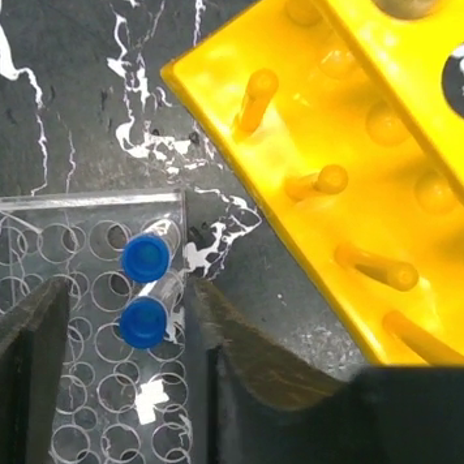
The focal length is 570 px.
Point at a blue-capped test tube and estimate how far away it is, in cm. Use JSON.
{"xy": [149, 250], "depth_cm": 15.2}
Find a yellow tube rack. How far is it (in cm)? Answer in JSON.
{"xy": [456, 283], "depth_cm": 21.3}
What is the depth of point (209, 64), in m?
0.219
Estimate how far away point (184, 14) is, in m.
0.233
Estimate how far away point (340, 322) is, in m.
0.232
